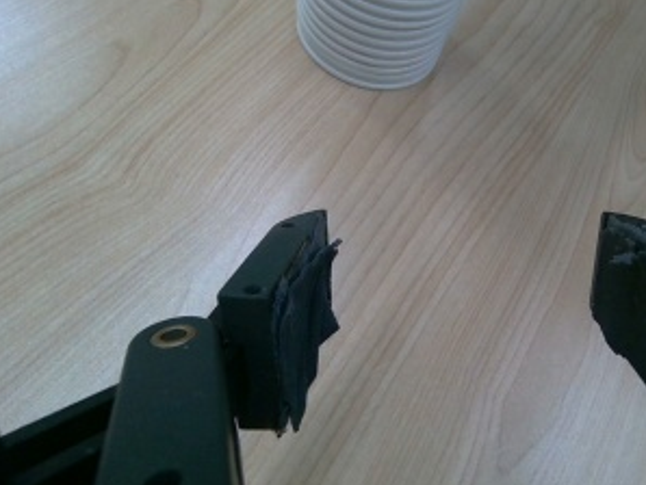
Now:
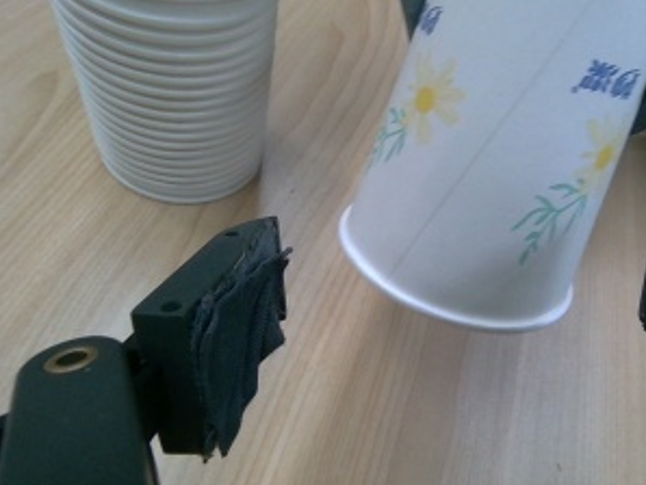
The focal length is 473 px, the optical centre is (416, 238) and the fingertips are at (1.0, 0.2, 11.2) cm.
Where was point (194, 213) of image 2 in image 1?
[369, 99]
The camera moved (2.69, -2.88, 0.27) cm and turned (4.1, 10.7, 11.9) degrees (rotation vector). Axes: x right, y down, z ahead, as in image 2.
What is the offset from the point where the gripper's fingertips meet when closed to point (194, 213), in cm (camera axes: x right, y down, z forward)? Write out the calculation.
Match in image 1: (369, 99)
Lens distortion: small
Corrected for the turn = (369, 99) rotated by (-4.1, -10.7, -11.9) degrees = (254, 152)
Disparity in y = 152 - 213 = -61 px
Pixels from centre = 152 - 238 = -86 px
Depth = (focal length * move down - pixels from centre * move ahead) / disparity = (473 * (-2.88) - (-86) * 0.27) / (-61) = (-1362.24 - (-23.22)) / (-61) = -1339.02 / (-61) = 22.0 cm
Right of the camera = (x - centre x) * depth / focal length = (194 - 416) * 22.0 / 473 = -10.3 cm
Down from the camera = (y - centre y) * depth / focal length = (213 - 238) * 22.0 / 473 = -1.2 cm
From the fingertips = (right, down, depth) - fingertips = (-10.3, -1.2, 22.0) - (1.0, 0.2, 11.2) = (-11.3, -1.4, 10.8) cm
Would the fingertips close on that exact spot? no
